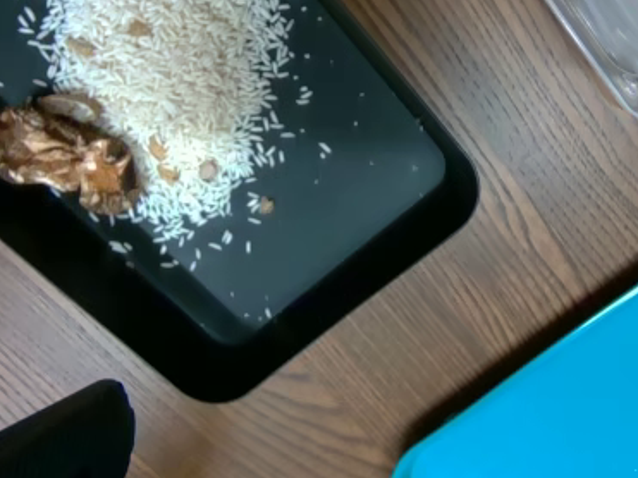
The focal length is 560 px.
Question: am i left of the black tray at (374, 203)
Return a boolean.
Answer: False

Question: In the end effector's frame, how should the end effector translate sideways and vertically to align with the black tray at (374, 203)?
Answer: 0.6 in left, 2.1 in down

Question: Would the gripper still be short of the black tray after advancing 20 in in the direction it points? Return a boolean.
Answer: False

